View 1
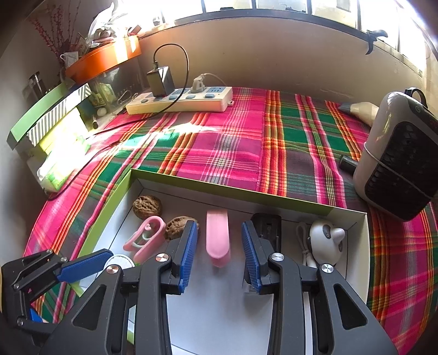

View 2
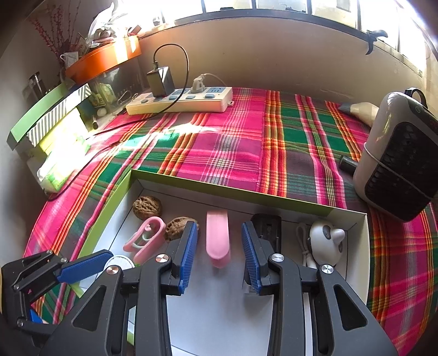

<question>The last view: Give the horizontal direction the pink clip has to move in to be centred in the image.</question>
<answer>Right</answer>
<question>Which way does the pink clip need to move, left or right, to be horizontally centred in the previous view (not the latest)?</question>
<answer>Right</answer>
